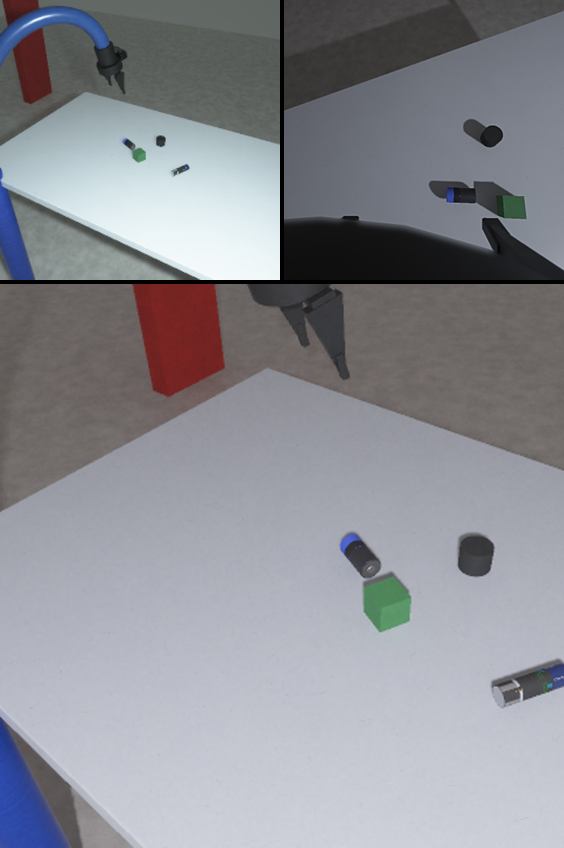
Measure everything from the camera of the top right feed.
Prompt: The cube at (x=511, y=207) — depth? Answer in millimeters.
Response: Approx. 275mm

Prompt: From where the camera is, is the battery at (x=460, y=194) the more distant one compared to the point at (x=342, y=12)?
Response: Nope

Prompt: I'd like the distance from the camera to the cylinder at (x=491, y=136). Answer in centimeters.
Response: Approx. 31.9cm

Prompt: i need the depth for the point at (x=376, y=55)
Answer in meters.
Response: Approx. 1.267m

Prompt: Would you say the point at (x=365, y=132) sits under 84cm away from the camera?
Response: Yep

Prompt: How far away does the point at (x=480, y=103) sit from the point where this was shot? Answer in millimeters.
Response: Approx. 373mm

